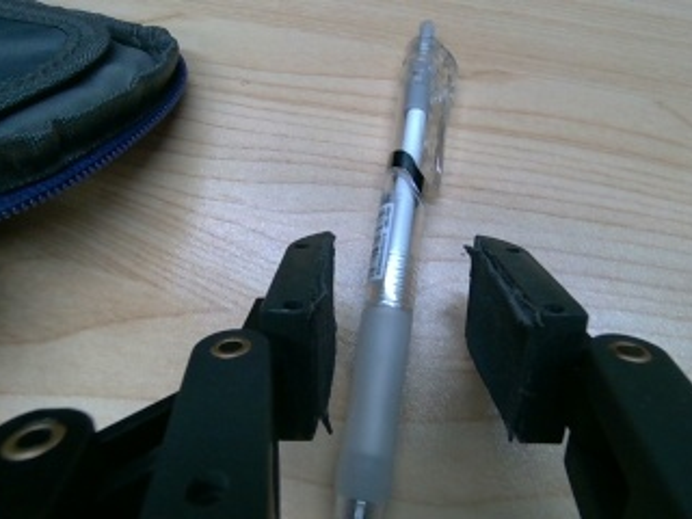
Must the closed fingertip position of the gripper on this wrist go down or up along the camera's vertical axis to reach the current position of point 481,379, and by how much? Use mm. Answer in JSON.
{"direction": "down", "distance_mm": 21}

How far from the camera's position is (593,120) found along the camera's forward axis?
0.133 meters

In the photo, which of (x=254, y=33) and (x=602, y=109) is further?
(x=254, y=33)

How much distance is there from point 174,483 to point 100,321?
8.5 cm

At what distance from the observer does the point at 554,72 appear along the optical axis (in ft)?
0.466

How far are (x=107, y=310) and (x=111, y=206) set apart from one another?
0.031 meters

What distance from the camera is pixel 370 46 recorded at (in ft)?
0.500

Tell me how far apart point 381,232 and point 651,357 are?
2.48 inches

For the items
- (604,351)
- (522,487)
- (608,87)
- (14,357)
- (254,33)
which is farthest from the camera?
(254,33)

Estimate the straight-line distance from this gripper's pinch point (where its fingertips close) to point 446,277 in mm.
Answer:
13

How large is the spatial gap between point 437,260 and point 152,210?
0.079 metres

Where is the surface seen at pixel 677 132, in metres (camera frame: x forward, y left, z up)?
(0.129, -0.095, 0.036)

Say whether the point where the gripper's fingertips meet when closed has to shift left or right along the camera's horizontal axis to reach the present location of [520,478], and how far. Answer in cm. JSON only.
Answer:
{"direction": "right", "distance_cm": 2.3}

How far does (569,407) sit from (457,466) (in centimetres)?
3.6

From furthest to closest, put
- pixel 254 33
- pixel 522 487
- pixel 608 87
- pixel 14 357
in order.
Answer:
pixel 254 33 → pixel 608 87 → pixel 14 357 → pixel 522 487

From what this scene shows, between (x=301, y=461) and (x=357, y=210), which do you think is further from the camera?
(x=357, y=210)

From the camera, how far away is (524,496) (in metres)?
0.095

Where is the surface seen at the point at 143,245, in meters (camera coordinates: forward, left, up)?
(0.127, 0.054, 0.004)

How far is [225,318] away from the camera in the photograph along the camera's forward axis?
0.117 metres

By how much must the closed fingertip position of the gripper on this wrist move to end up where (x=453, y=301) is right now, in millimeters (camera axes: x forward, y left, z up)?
(2, -13, -4)

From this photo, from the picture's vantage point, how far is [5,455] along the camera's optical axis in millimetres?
53

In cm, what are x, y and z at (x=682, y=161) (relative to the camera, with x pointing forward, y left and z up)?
(12.5, -9.3, 2.7)

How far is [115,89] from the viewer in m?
0.120

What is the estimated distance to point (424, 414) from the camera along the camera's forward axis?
10.3 centimetres

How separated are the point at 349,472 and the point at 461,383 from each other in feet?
0.104

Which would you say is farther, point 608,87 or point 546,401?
point 608,87

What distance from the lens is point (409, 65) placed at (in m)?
0.138
